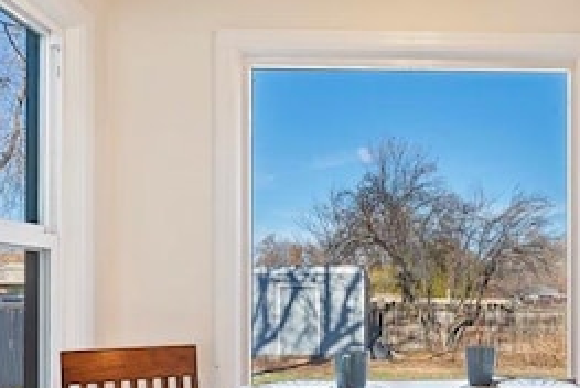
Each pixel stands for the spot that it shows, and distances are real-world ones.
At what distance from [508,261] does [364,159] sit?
2.13 ft

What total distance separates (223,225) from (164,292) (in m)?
0.31

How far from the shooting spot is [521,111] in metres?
2.52

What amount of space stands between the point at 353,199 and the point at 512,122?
0.65 metres

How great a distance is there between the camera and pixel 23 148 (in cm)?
228

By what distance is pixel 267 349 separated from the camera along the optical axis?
2548mm

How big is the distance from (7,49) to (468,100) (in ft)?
4.85

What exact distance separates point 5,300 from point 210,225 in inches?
26.6

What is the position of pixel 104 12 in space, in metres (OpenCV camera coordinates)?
(-0.60, -0.60, 2.61)

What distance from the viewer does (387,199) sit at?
256 centimetres

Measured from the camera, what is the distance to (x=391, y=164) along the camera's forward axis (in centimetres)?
257

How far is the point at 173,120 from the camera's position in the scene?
2559 mm

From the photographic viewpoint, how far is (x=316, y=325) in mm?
2537

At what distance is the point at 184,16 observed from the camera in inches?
102

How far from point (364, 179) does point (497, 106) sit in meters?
0.56

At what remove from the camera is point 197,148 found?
2.53 metres

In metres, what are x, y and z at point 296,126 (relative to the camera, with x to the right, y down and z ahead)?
(0.04, -0.24, 2.63)

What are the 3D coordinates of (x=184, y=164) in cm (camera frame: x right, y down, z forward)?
(-35, -9, 254)
